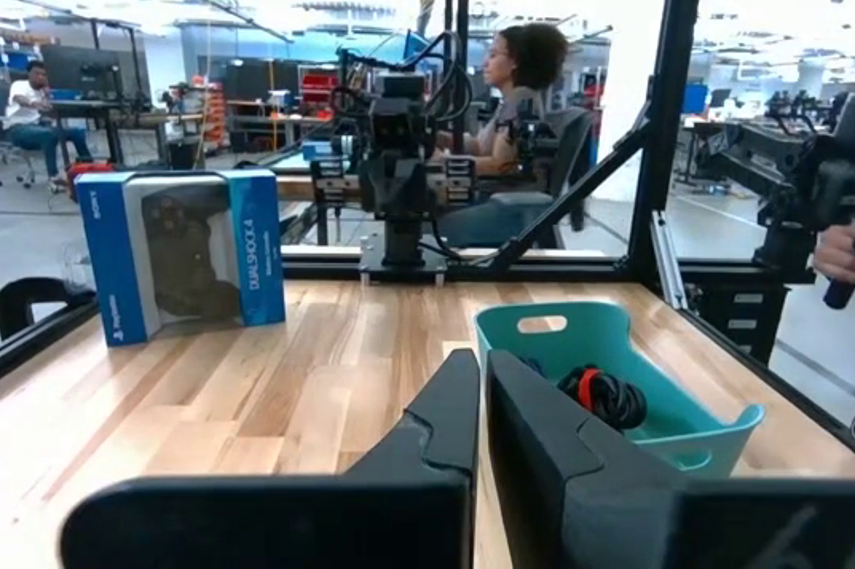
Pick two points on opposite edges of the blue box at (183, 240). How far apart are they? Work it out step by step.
Actual size ≈ 16.8 cm
Opposite edges: (174, 173), (196, 330)
Size in pixels = √((196 − 174)² + (330 − 173)²) = 159 px
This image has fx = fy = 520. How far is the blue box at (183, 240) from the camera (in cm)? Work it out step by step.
Distance = focal length × actual size / size in pixels = 520 × 16.8 / 159 = 54.9 cm
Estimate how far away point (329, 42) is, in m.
4.46
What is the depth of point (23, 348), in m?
0.48
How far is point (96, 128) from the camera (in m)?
4.32
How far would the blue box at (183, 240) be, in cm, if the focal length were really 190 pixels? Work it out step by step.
Distance = focal length × actual size / size in pixels = 190 × 16.8 / 159 = 20.1 cm
